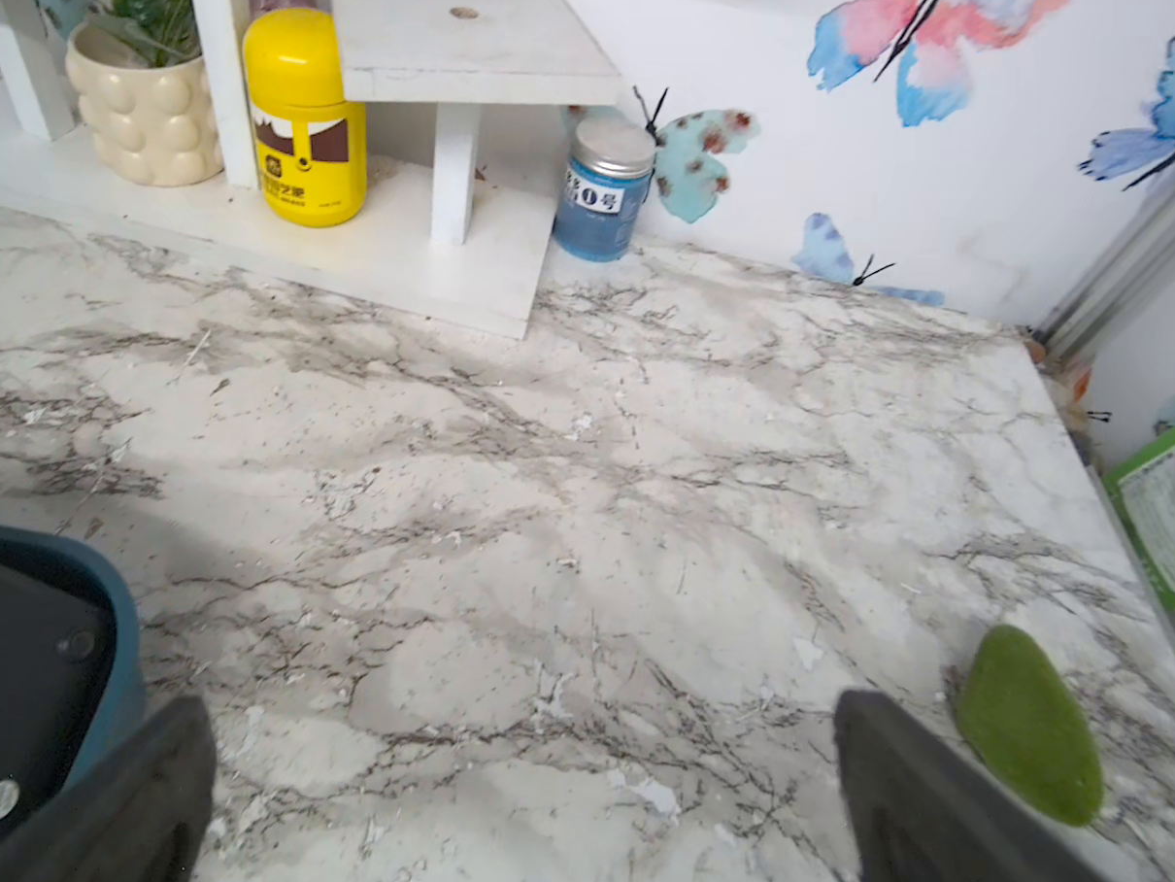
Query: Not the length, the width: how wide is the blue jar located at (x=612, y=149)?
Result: roughly 6 centimetres
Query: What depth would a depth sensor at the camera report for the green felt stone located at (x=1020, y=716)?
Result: roughly 30 centimetres
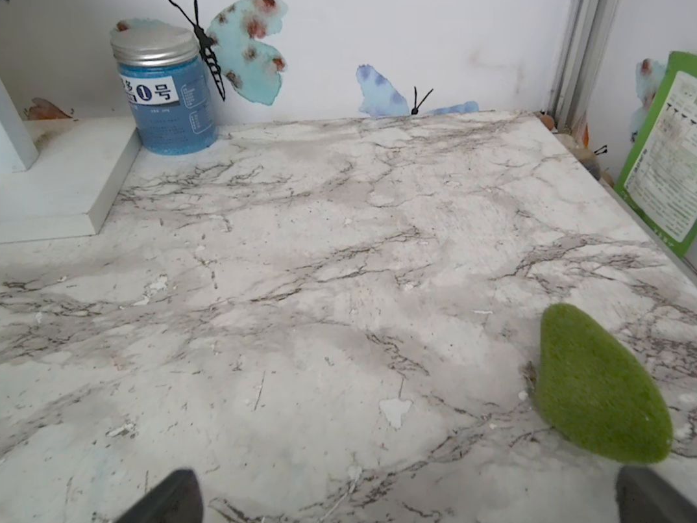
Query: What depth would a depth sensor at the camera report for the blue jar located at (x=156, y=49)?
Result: roughly 34 centimetres
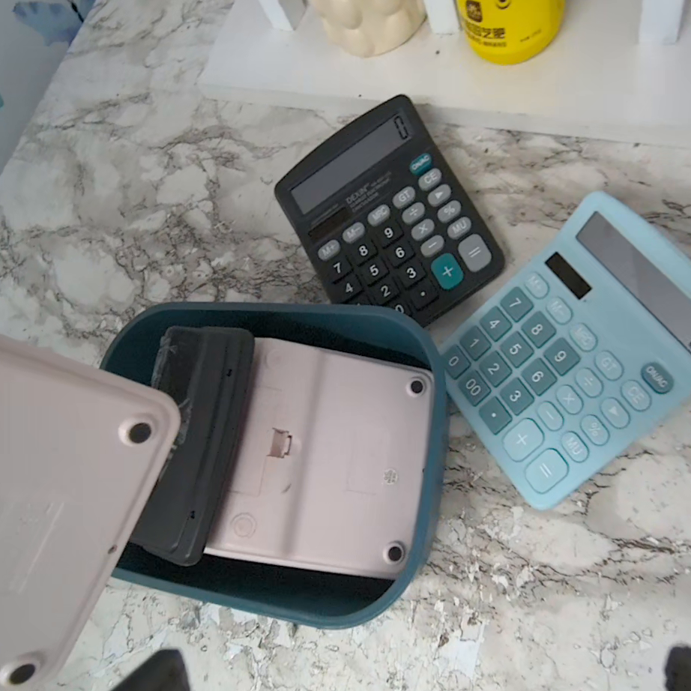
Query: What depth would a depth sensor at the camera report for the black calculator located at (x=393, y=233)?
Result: roughly 35 centimetres
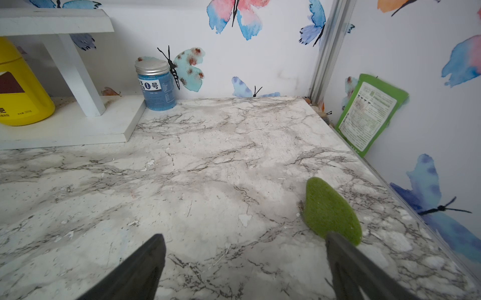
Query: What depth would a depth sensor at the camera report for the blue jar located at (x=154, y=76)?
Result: roughly 33 centimetres
